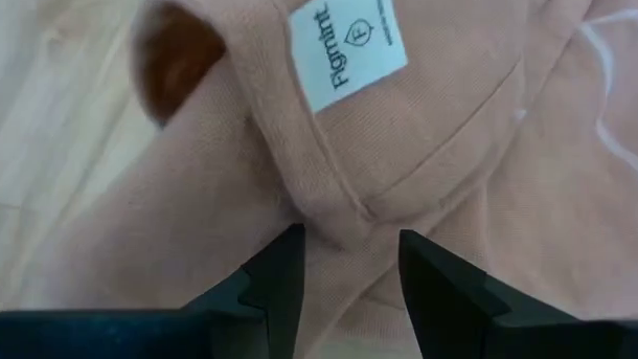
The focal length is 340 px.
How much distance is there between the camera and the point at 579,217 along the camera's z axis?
146 millimetres

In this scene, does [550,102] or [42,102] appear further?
[550,102]

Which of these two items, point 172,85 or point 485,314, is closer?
point 485,314

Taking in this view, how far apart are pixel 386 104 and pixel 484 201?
2.60 inches

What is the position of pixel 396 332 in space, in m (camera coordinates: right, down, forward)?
(0.027, 0.052, 0.114)

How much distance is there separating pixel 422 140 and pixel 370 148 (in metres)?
0.019

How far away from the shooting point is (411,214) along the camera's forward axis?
112 millimetres

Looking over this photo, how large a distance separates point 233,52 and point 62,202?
0.249 feet

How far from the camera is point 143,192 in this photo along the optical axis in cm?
9.2

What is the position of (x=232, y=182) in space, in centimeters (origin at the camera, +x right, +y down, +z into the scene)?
(-2.5, 0.1, 9.7)

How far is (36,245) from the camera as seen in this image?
0.101m

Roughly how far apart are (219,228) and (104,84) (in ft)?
0.244

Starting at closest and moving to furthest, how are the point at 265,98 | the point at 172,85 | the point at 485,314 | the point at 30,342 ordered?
the point at 30,342 → the point at 485,314 → the point at 265,98 → the point at 172,85

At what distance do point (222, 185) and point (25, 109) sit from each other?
79 mm

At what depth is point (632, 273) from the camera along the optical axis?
0.142 m

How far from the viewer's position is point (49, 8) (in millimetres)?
130

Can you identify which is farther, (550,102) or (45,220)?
(550,102)

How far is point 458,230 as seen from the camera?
127mm

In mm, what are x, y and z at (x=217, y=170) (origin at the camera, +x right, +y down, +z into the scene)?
(-28, -3, 94)

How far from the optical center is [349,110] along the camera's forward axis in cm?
9.7

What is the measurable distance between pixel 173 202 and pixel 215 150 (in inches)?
0.73

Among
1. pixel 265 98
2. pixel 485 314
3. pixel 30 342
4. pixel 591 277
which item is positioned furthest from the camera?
pixel 591 277

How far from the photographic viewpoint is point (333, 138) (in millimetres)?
95
